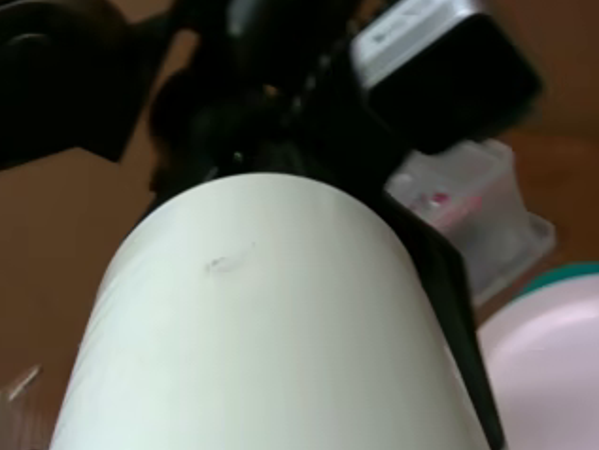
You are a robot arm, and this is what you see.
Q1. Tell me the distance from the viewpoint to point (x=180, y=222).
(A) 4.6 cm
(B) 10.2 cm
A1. B

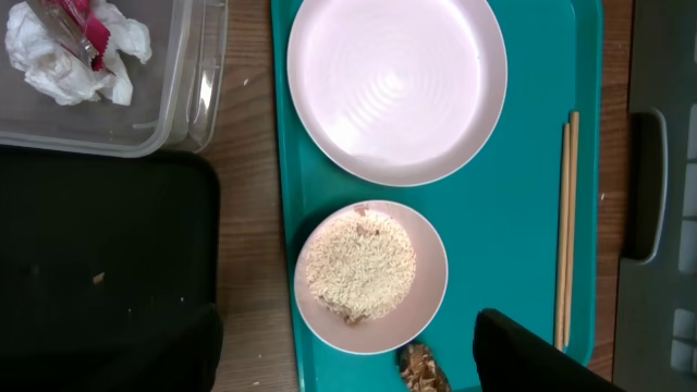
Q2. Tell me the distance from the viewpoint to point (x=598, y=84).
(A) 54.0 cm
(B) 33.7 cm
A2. B

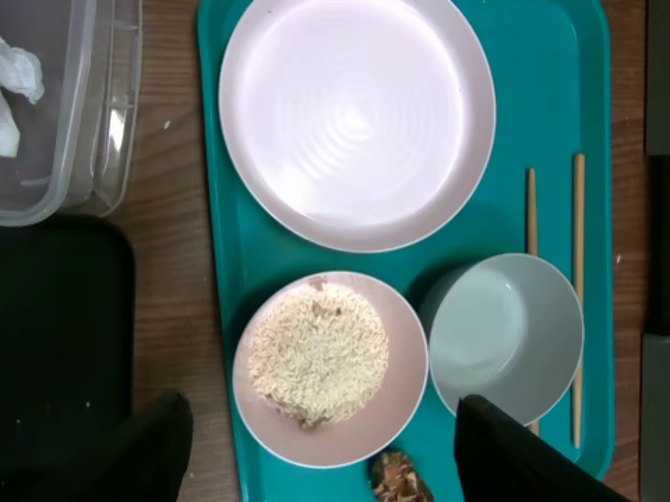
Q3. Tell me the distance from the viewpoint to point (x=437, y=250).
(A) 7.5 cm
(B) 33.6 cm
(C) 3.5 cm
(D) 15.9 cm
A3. B

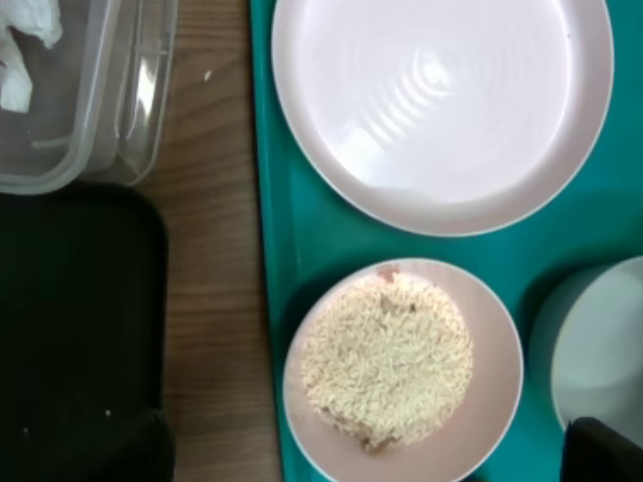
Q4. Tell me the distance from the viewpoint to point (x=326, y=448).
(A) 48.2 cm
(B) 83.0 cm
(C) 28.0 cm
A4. C

